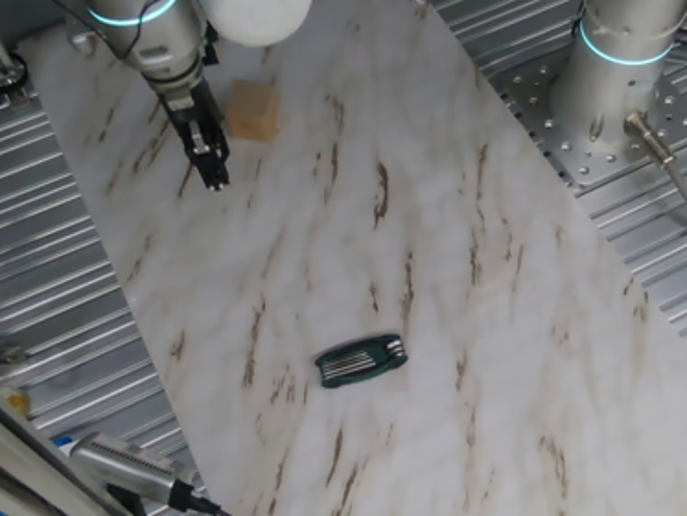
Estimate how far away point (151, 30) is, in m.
0.866
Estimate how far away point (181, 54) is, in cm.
91.0
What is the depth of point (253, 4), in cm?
74.8
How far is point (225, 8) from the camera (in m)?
0.744
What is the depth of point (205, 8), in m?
0.754
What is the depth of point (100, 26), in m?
0.873
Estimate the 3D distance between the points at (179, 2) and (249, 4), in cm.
16.6
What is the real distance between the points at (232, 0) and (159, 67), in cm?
20.4
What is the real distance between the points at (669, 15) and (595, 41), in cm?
9.9
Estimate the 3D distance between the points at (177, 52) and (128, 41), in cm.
5.4
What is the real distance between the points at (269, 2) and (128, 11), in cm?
17.5
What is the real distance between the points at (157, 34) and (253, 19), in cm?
16.3
